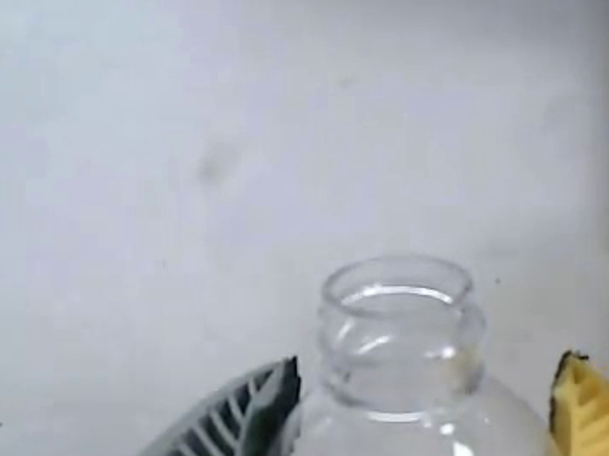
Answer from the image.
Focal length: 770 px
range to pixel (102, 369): 24 centimeters
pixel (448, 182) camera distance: 26 centimeters
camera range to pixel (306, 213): 26 centimeters
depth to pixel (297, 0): 34 centimeters
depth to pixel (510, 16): 31 centimeters
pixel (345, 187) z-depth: 27 centimeters
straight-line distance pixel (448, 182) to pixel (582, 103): 6 centimeters
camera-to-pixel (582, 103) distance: 28 centimeters
